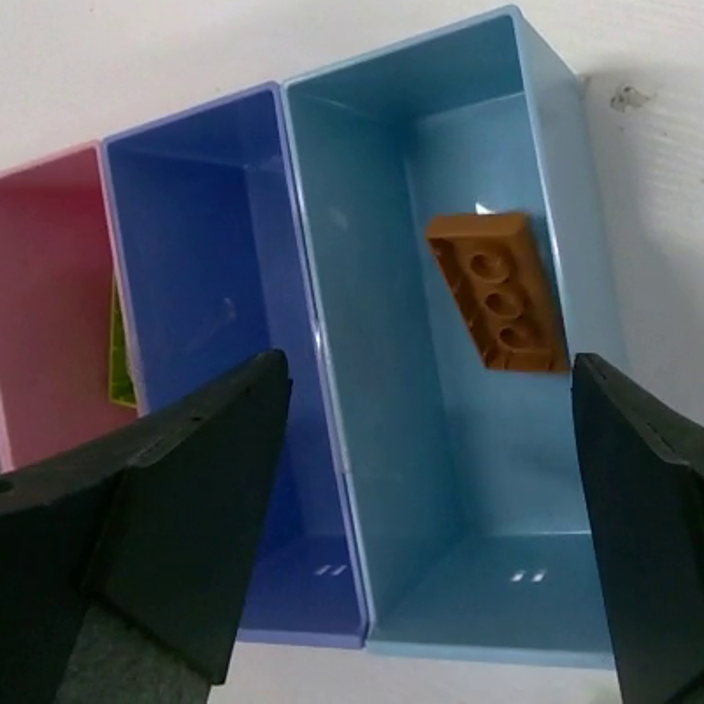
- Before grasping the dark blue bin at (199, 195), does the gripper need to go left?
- yep
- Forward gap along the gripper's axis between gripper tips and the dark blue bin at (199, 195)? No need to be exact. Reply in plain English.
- Roughly 11 cm.
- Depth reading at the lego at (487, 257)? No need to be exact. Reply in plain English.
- Depth: 21 cm.
